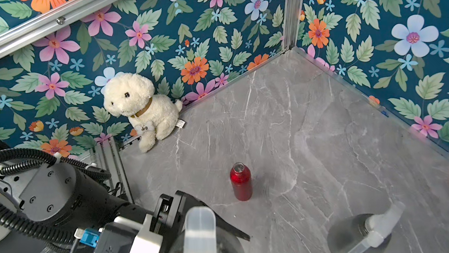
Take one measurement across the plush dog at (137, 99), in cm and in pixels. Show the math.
True size ≈ 22.8 cm
Edge pixels: (116, 74), (168, 135)
Size in the image = √((168 - 116)² + (135 - 74)²) = 80 px
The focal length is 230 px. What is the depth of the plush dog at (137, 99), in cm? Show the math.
Distance from the camera = focal length × true size / size in the image = 230 × 22.8 / 80 = 65.5 cm
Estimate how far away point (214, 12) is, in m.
0.656
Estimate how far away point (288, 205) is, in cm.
53.7
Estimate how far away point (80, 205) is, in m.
0.240
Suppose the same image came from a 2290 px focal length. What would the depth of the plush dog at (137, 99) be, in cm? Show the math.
Distance from the camera = focal length × true size / size in the image = 2290 × 22.8 / 80 = 652.6 cm
